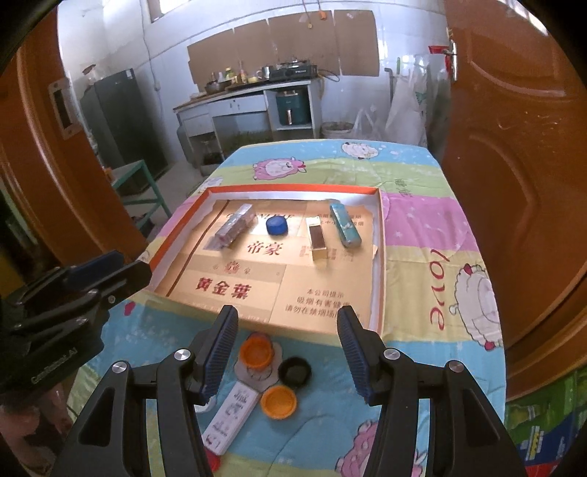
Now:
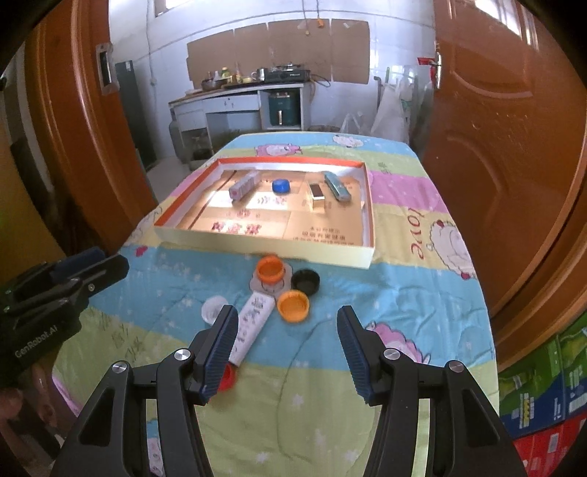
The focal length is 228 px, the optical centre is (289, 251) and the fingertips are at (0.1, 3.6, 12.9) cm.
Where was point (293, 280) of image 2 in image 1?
[280, 370]
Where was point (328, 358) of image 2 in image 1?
[314, 458]
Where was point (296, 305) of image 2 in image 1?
[282, 400]
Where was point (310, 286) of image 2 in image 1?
[302, 373]
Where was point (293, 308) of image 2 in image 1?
[279, 403]
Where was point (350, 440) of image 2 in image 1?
out of view
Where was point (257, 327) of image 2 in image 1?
[239, 422]
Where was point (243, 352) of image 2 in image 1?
[225, 445]
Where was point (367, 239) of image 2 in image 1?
[377, 306]
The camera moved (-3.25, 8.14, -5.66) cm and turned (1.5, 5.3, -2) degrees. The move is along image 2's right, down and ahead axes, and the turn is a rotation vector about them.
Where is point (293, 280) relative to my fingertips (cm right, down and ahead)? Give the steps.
Same point in image 1: (280, 370)
Lens distortion: too large to triangulate
Depth by eye ≈ 23.7 cm
Right of the camera = (x - centre x) * depth / focal length = (293 - 289) * 23.7 / 228 = 0.4 cm
Down from the camera = (y - centre y) * depth / focal length = (280 - 251) * 23.7 / 228 = 3.0 cm
Offset = (right, down, depth) - fingertips = (0.4, 3.0, 23.7) - (0.1, 3.6, 12.9) = (0.3, -0.6, 10.8) cm
Between the fingers? no
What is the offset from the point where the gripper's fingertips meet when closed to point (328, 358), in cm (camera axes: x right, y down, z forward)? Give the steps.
Same point in image 1: (314, 458)
Lens distortion: too large to triangulate
Depth by eye ≈ 18.4 cm
Right of the camera ≈ 3.5 cm
Down from the camera ≈ 9.5 cm
Offset = (right, down, depth) - fingertips = (3.5, 9.5, 18.4) - (0.1, 3.6, 12.9) = (3.4, 5.9, 5.5) cm
Between the fingers? no
